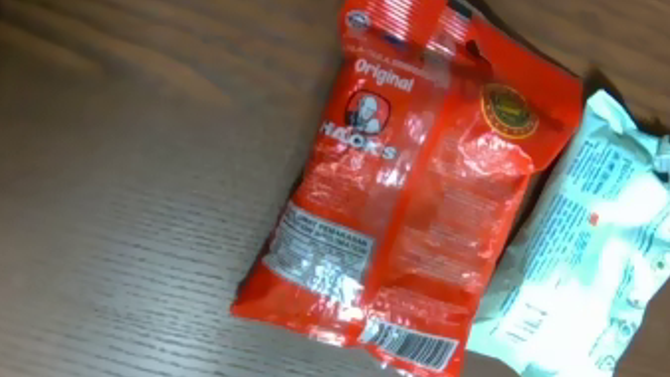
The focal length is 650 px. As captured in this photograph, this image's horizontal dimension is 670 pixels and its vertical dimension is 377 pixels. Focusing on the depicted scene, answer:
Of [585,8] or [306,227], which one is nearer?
[306,227]

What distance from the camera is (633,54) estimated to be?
0.967 ft

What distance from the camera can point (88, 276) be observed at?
30.0 cm

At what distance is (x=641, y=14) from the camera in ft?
0.959

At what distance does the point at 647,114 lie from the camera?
0.982ft

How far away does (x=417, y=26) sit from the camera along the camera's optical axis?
265 millimetres

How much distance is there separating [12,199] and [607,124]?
0.268 meters

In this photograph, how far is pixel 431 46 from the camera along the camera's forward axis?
268mm

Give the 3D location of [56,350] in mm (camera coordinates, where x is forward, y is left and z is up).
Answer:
(305, 132, -77)

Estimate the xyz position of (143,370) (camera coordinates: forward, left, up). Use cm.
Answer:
(30.8, 9.2, -8.8)

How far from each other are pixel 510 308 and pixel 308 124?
12.4cm

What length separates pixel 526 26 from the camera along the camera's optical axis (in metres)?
0.291

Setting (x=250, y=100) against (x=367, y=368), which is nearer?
(x=250, y=100)

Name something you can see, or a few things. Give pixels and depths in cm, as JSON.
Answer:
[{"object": "red bag", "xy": [407, 199], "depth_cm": 26.8}]

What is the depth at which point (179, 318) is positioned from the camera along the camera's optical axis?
305 mm

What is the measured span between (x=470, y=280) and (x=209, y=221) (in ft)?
0.398

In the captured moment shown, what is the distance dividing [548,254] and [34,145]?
0.233 m
